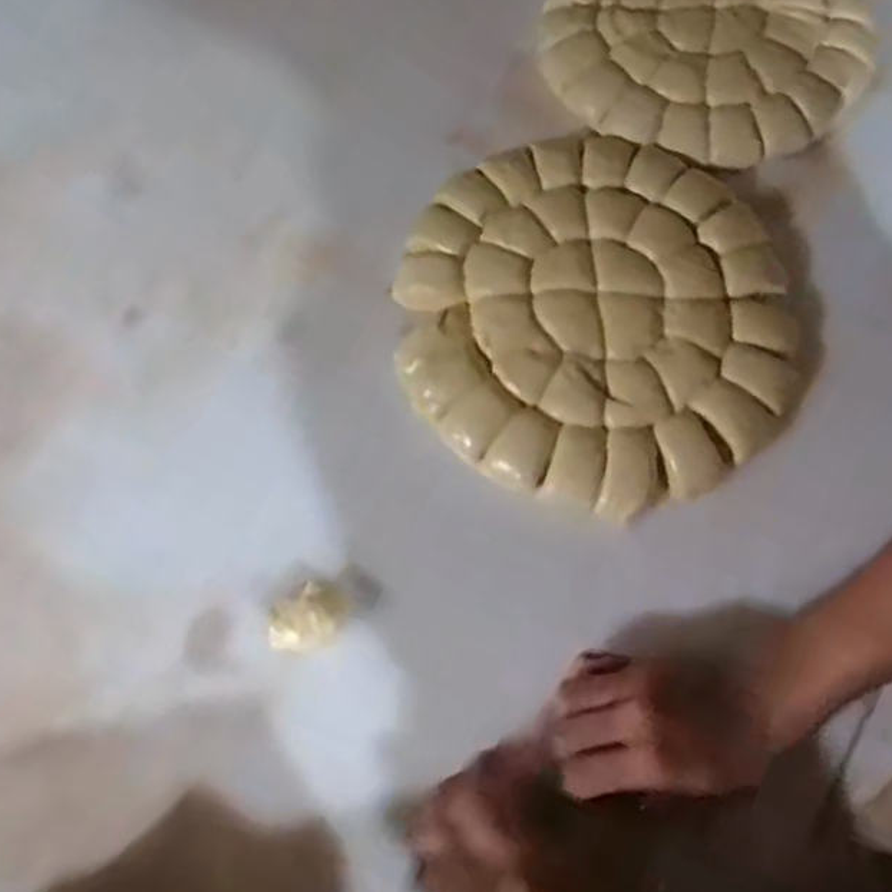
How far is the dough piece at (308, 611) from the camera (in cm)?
54.3
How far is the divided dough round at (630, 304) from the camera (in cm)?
61.7
